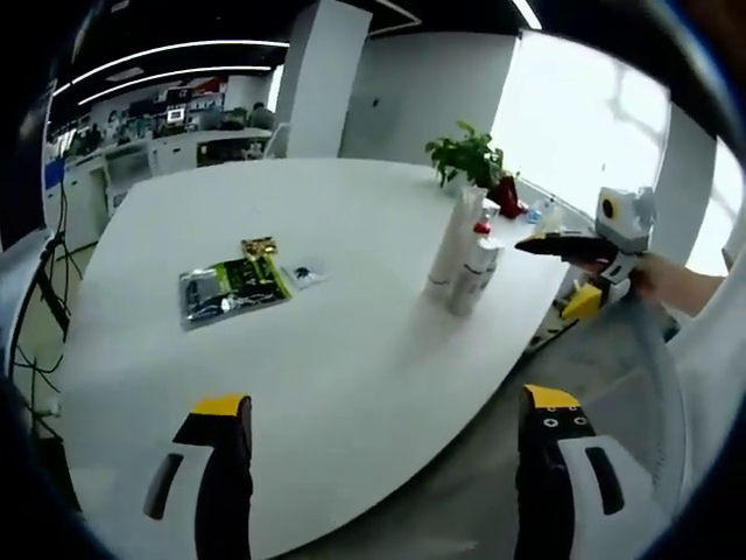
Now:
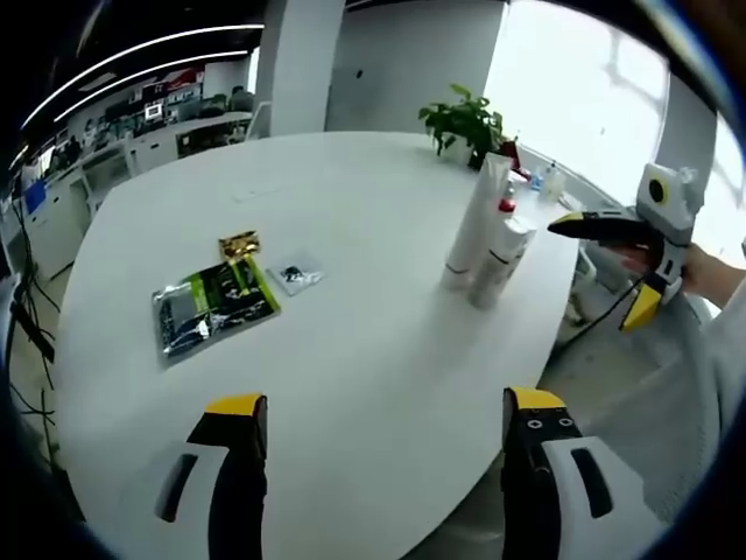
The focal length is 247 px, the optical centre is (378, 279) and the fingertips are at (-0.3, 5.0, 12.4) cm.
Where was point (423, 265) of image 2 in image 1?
[411, 277]
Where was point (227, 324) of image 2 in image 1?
[245, 303]
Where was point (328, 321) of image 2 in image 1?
[328, 311]
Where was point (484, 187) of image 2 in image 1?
[460, 211]
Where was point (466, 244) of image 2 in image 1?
[445, 259]
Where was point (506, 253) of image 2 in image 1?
[479, 267]
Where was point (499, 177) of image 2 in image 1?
[472, 204]
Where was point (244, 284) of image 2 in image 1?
[261, 275]
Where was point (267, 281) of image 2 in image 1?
[281, 276]
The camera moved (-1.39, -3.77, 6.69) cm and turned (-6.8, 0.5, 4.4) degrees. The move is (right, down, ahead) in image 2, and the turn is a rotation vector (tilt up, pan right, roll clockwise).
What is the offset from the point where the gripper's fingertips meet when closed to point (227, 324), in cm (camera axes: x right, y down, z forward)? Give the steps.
Same point in image 1: (245, 303)
Lens distortion: large, but it mostly cancels out here
Corrected for the turn = (245, 303) rotated by (6.8, -0.5, -4.4) degrees = (244, 284)
Shift in y = 284 - 324 = -40 px
Pixels from centre = 284 - 279 = 5 px
Depth = (focal length * move down - pixels from centre * move ahead) / shift = (247 * (-3.77) - 5 * 6.69) / (-40) = (-931.19 - 33.45) / (-40) = -964.64 / (-40) = 24.1 cm
Right of the camera ≈ -17.2 cm
Down from the camera ≈ 5.1 cm
Offset = (right, down, depth) - fingertips = (-17.2, 5.1, 24.1) - (-0.3, 5.0, 12.4) = (-16.9, 0.1, 11.7) cm
Between the fingers? no
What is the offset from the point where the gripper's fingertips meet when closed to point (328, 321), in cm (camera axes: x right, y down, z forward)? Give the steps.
Same point in image 1: (328, 311)
Lens distortion: small
Corrected for the turn = (328, 311) rotated by (6.8, -0.5, -4.4) degrees = (328, 285)
Shift in y = 285 - 321 = -36 px
Pixels from centre = 285 - 279 = 6 px
Depth = (focal length * move down - pixels from centre * move ahead) / shift = (247 * (-3.77) - 6 * 6.69) / (-36) = (-931.19 - 40.14) / (-36) = -971.33 / (-36) = 27.0 cm
Right of the camera ≈ -5.6 cm
Down from the camera ≈ 4.7 cm
Offset = (right, down, depth) - fingertips = (-5.6, 4.7, 27.0) - (-0.3, 5.0, 12.4) = (-5.3, -0.3, 14.6) cm
Between the fingers? no
